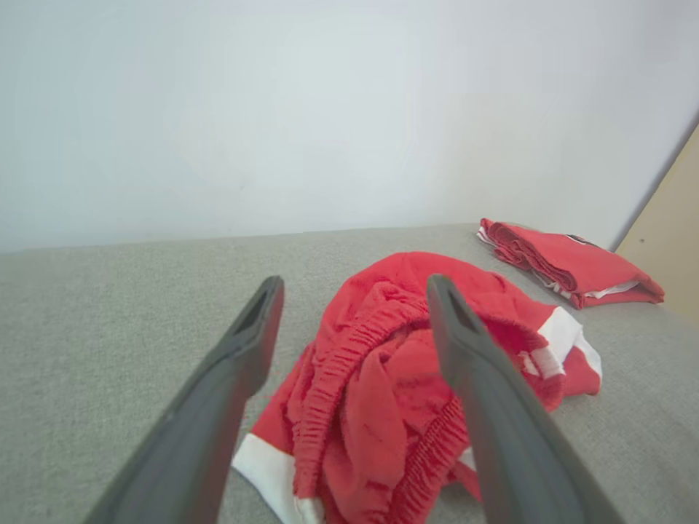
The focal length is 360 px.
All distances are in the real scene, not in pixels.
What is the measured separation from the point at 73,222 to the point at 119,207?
0.05 metres

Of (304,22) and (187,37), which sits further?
(304,22)

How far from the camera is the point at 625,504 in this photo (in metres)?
0.19

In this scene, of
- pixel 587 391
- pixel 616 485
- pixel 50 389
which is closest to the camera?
pixel 50 389

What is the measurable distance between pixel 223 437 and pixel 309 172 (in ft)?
1.63

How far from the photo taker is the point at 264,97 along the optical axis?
0.45 metres

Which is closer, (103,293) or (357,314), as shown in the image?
(357,314)

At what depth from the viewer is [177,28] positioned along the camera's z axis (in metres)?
0.37

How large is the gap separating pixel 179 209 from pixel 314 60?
25.9cm

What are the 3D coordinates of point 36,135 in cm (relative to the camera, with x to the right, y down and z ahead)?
(-32.4, -13.1, 35.7)

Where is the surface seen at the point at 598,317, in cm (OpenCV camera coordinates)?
(26.5, 5.9, 37.2)

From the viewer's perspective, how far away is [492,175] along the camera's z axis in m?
0.72

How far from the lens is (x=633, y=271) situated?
410 mm

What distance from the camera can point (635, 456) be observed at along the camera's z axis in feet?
0.74

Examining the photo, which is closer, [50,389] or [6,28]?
[50,389]

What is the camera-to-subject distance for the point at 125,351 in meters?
0.19

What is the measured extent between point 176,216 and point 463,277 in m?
0.38

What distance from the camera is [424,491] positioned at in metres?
0.13

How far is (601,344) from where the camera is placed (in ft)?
1.08

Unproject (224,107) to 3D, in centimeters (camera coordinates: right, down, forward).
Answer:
(-15.2, -18.7, 43.3)

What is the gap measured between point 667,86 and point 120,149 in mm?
1161

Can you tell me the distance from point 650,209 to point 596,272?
0.95 m

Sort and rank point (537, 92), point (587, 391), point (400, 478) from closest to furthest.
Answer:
point (400, 478), point (587, 391), point (537, 92)
